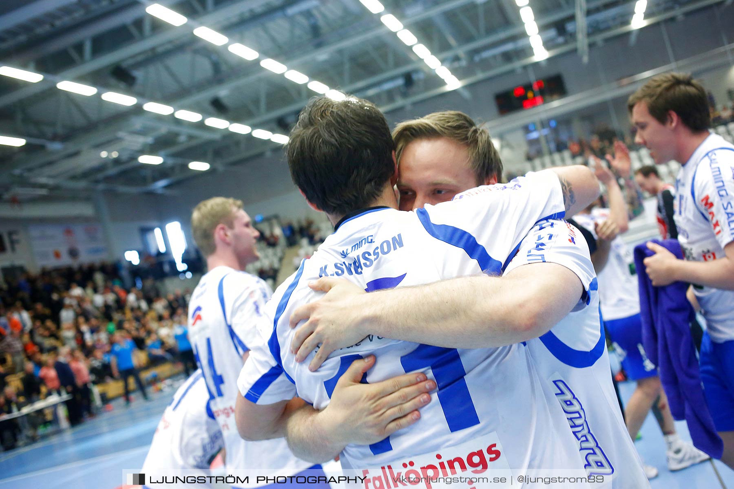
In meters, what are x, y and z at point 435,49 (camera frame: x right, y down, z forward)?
(1.84, -5.28, 13.95)

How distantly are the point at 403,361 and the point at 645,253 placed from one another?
5.77 feet

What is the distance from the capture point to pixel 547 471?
1135mm

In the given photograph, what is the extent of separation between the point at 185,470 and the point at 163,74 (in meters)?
13.9

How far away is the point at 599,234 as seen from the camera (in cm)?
210

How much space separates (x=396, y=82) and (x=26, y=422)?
42.4ft

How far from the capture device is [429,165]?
163cm

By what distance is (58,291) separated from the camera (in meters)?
17.5

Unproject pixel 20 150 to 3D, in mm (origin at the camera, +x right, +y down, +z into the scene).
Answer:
(-10406, -2808, 15500)

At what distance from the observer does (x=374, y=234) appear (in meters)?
1.23

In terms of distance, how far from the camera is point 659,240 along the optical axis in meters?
2.44

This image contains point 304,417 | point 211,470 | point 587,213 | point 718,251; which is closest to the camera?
point 304,417

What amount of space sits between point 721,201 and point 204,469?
2.82m

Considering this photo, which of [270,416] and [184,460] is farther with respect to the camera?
[184,460]

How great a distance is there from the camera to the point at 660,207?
10.5ft

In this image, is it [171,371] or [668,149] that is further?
[171,371]

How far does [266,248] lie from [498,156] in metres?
13.3

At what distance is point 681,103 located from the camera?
2.34 meters

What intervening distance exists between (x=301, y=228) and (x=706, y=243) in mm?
11965

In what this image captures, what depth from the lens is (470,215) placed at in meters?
1.16

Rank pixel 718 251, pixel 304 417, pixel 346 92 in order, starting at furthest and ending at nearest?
1. pixel 346 92
2. pixel 718 251
3. pixel 304 417

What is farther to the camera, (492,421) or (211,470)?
(211,470)

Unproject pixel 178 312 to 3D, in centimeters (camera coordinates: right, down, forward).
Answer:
(-646, 233, 1770)
